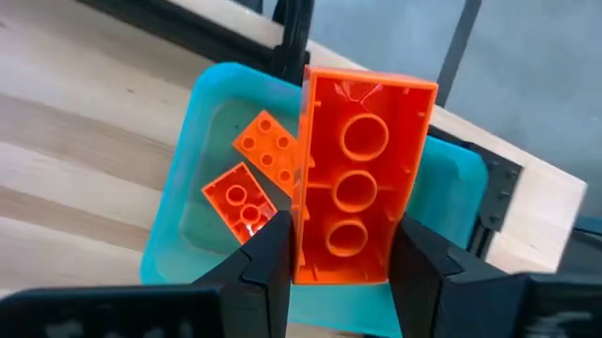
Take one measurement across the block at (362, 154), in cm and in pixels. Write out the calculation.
True size ~ 6.3 cm
Edges: (348, 283), (371, 73)
Apparent size = sqrt((371 - 348)**2 + (283 - 73)**2) = 211 px
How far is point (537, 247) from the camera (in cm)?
29.9
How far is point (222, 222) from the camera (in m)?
0.222
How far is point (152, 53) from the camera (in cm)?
20.2
